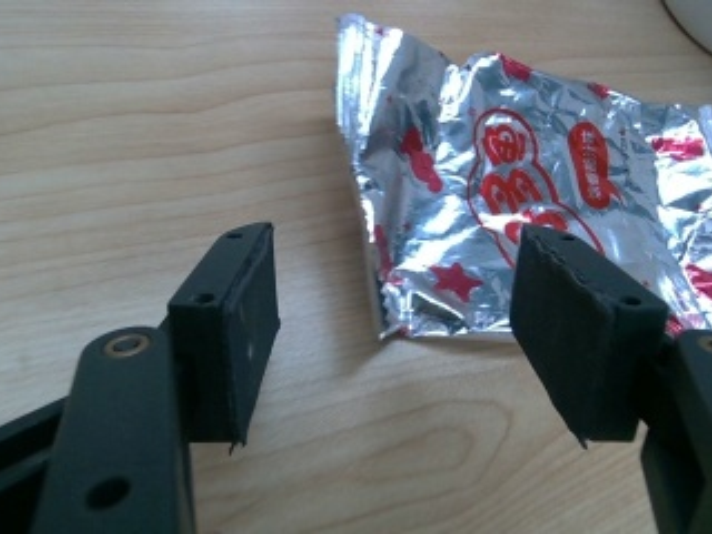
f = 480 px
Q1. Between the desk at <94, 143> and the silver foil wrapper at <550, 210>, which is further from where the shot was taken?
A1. The silver foil wrapper.

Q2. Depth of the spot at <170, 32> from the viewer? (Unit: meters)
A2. 0.159m.

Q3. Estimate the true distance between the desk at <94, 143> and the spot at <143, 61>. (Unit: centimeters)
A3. 3.5cm.

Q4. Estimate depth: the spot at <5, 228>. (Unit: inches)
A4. 4.6in.

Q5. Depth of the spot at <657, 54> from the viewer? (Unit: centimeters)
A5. 23.8cm.

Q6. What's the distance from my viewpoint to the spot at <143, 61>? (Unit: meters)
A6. 0.150m.

